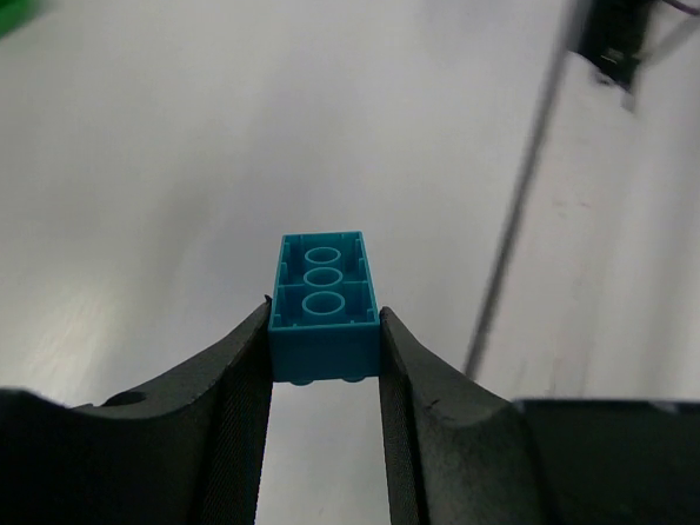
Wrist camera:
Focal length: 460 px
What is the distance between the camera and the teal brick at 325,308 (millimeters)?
141 millimeters
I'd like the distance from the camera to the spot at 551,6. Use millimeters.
478 millimeters
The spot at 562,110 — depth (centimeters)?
47.0 centimeters
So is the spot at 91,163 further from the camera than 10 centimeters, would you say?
yes
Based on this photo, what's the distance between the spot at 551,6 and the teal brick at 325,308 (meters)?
0.490 meters
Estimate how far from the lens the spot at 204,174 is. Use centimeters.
33.1 centimeters
